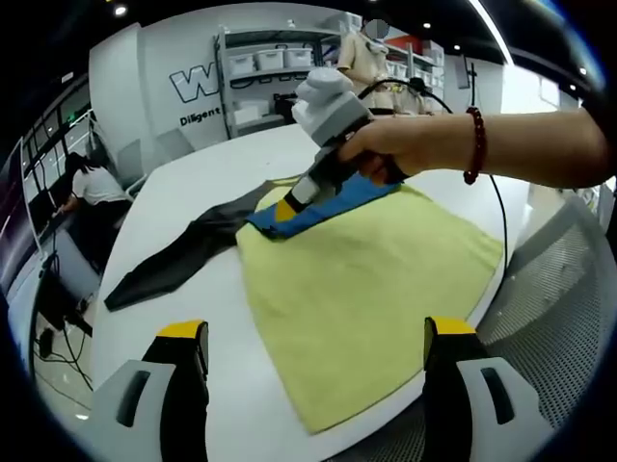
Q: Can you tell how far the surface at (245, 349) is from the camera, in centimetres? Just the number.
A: 17.2
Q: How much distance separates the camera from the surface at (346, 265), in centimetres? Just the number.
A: 24.7
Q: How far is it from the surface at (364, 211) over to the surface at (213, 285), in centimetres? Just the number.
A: 25.8
